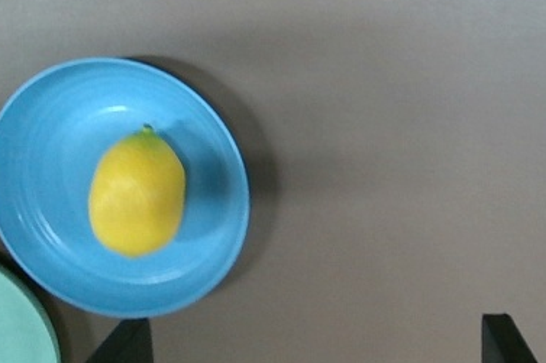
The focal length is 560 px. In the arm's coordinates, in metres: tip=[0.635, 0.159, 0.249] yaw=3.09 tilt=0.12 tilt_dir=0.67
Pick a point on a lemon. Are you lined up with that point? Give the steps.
Lemon: at (138, 193)
Spot straight below the gripper: (368, 135)
Gap right in the image: about -0.146 m
Gap up in the image: about -0.026 m
Image right, in the arm's axes = (cos(yaw), sin(yaw)) = (cos(3.09), sin(3.09)) = (-0.999, 0.052)
Image up, in the arm's axes = (-sin(yaw), cos(yaw)) = (-0.052, -0.999)
Move = gap right * image right + gap up * image up = -0.146 * (-0.999, 0.052) + (-0.026) * (-0.052, -0.999) = (0.147, 0.018) m
Target = tip + move = (0.635, 0.159) + (0.147, 0.018) = (0.782, 0.177) m
Distance to move = sqrt(0.147^2 + 0.018^2) = 0.148 m
Lined up (within 0.02 m)? 0.148 >= 0.02, so no
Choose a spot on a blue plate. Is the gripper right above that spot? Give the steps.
Blue plate: at (47, 141)
Spot straight below the gripper: (368, 135)
Gap right in the image: about -0.237 m
Gap up in the image: about -0.003 m
Image right, in the arm's axes = (cos(yaw), sin(yaw)) = (cos(3.09), sin(3.09)) = (-0.999, 0.052)
Image up, in the arm's axes = (-sin(yaw), cos(yaw)) = (-0.052, -0.999)
Move = gap right * image right + gap up * image up = -0.237 * (-0.999, 0.052) + (-0.003) * (-0.052, -0.999) = (0.237, -0.009) m
Target = tip + move = (0.635, 0.159) + (0.237, -0.009) = (0.872, 0.150) m
Distance to move = sqrt(0.237^2 + (-0.009)^2) = 0.237 m
Lined up (within 0.02 m)? 0.237 >= 0.02, so no
